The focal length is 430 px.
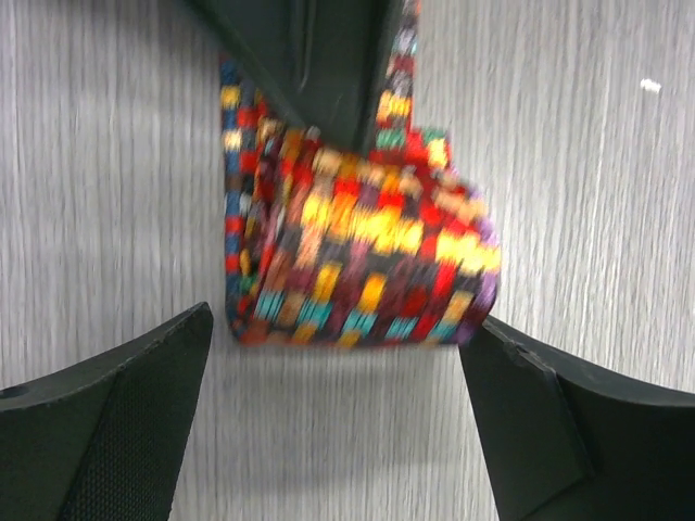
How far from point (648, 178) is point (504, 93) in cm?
7.1

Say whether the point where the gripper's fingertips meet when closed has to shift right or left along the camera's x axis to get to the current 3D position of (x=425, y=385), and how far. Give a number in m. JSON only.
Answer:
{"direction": "right", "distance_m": 0.033}

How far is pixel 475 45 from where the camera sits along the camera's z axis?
15.9cm

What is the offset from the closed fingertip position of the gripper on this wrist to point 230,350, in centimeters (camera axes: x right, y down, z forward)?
(-4.0, 1.4, 0.7)

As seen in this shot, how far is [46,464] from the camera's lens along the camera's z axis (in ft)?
0.212

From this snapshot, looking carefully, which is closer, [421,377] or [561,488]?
[561,488]

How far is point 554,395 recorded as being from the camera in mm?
87

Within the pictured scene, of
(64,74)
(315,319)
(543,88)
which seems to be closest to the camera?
(315,319)

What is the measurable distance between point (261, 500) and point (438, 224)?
5.00 inches

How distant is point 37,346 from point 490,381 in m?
0.152

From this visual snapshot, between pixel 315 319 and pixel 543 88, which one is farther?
pixel 543 88

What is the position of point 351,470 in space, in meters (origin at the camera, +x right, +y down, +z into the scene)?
(0.001, 0.081, 0.165)

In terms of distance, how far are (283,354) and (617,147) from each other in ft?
0.509

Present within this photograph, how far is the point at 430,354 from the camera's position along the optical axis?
0.166m

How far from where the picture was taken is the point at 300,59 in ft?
0.361

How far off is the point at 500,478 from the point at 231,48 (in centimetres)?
13.5

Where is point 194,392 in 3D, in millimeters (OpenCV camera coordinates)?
(-48, 41, 133)

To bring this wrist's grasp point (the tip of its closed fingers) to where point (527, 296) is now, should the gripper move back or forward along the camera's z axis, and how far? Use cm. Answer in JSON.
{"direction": "forward", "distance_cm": 2.0}

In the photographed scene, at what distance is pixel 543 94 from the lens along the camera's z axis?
0.164 metres

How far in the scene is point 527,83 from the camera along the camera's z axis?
0.535 ft

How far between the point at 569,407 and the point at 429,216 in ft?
0.172

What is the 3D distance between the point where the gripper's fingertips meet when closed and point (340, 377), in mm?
28

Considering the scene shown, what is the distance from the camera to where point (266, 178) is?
5.55 inches

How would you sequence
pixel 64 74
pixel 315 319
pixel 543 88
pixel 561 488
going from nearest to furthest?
pixel 561 488
pixel 315 319
pixel 64 74
pixel 543 88

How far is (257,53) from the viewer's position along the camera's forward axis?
0.111 meters

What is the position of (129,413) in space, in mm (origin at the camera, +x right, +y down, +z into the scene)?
(-47, 32, 91)

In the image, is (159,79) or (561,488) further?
(159,79)
